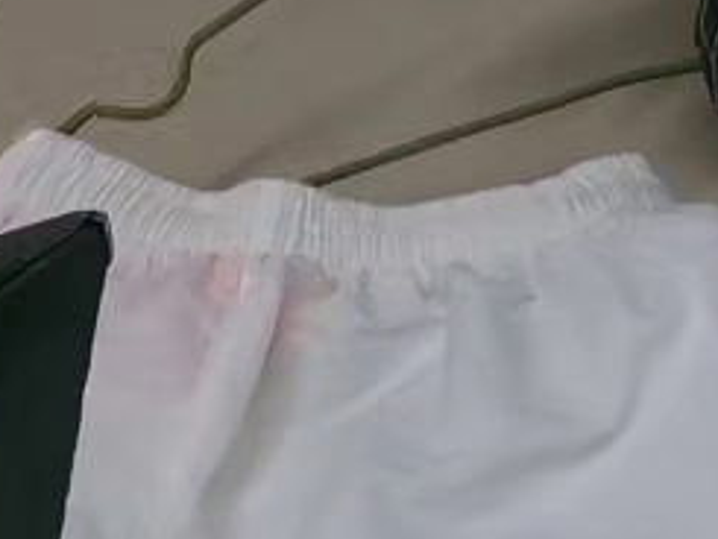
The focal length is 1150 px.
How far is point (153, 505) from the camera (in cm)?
29.0
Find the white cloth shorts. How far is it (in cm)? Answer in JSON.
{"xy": [499, 517], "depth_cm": 27.7}
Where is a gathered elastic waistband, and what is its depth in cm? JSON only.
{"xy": [48, 174], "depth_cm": 40.0}
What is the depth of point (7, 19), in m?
0.58
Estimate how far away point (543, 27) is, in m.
0.48
